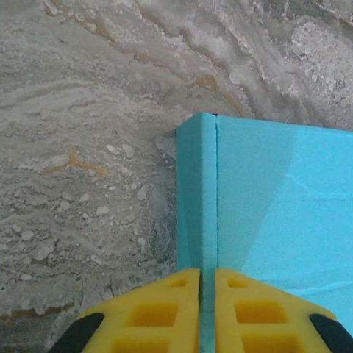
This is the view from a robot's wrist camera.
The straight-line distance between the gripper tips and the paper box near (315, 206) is 5.2 centimeters.
